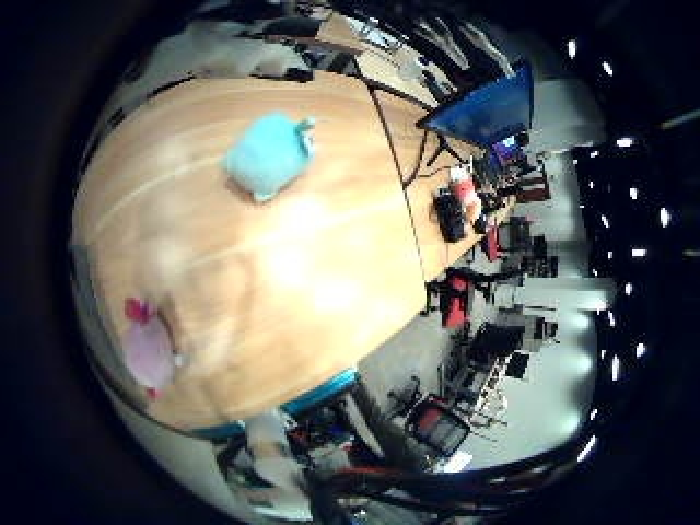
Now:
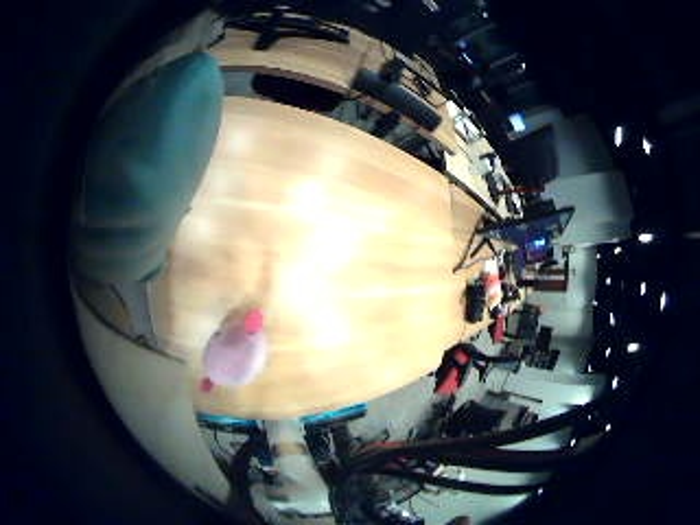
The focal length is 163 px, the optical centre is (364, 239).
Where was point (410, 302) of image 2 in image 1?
[340, 233]
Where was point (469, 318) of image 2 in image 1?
[447, 237]
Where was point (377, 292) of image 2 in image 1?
[277, 232]
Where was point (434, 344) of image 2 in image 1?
[405, 279]
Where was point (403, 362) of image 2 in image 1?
[366, 314]
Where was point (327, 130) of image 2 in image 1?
[185, 89]
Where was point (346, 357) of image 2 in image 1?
[272, 330]
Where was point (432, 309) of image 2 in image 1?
[382, 235]
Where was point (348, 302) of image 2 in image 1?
[239, 258]
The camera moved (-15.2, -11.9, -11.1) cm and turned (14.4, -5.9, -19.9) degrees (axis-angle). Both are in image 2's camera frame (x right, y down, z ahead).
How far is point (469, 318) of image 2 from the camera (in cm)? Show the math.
Match in image 1: (447, 237)
Lens distortion: too large to triangulate
Depth ~ 64.4 cm
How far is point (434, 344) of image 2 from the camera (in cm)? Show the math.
Match in image 1: (405, 279)
Lens distortion: too large to triangulate
Depth ~ 48.0 cm
